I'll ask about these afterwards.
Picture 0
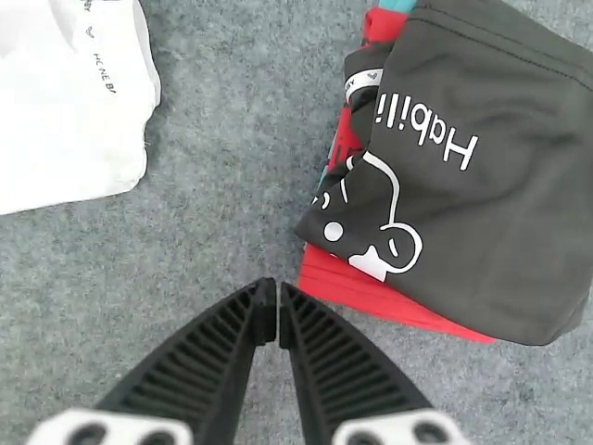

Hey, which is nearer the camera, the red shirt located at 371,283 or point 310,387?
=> Point 310,387.
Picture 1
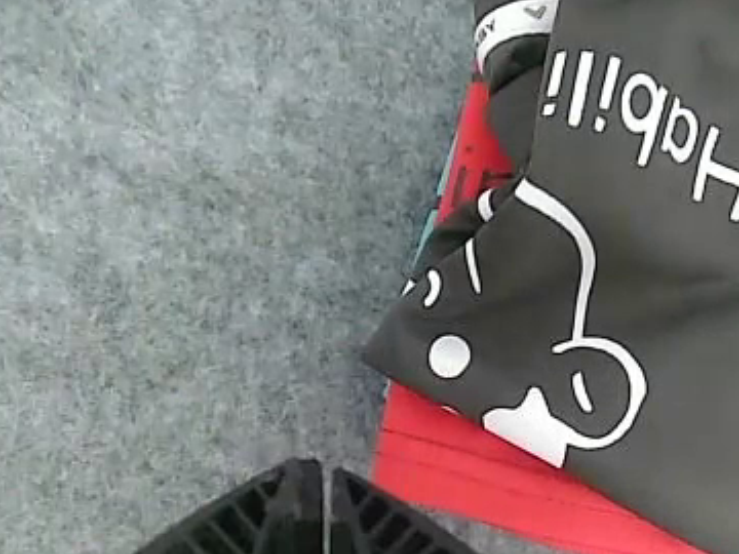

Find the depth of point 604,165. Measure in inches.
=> 8.2 inches.
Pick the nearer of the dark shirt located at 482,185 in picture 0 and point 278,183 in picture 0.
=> The dark shirt located at 482,185 in picture 0.
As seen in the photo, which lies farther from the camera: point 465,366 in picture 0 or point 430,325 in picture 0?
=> Point 465,366 in picture 0.
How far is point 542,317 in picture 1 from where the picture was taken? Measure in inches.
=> 9.0 inches.
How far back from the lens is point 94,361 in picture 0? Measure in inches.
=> 9.5 inches.
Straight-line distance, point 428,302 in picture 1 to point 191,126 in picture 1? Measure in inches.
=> 3.4 inches.
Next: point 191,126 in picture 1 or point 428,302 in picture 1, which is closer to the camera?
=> Point 428,302 in picture 1.
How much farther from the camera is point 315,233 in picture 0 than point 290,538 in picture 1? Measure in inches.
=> 4.3 inches.
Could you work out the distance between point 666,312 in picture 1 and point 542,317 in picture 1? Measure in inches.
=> 1.2 inches.
